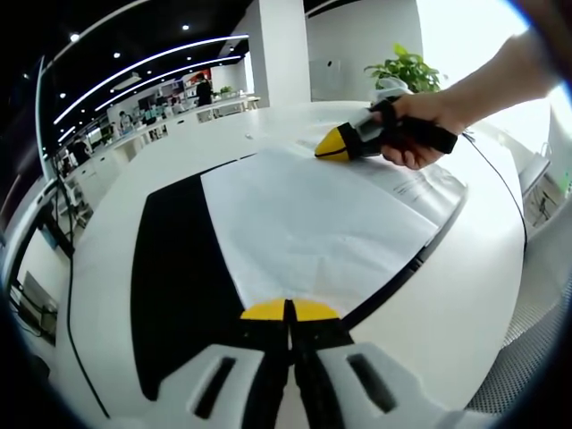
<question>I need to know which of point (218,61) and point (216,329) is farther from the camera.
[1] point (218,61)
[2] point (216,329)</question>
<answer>[1] point (218,61)</answer>
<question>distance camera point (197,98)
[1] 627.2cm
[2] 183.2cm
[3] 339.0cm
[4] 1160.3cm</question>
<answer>[3] 339.0cm</answer>
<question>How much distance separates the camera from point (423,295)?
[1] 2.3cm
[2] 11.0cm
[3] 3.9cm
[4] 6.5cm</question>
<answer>[2] 11.0cm</answer>
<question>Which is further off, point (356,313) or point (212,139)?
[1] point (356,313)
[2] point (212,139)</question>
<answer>[2] point (212,139)</answer>
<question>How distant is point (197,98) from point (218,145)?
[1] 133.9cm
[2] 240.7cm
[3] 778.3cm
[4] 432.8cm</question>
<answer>[4] 432.8cm</answer>
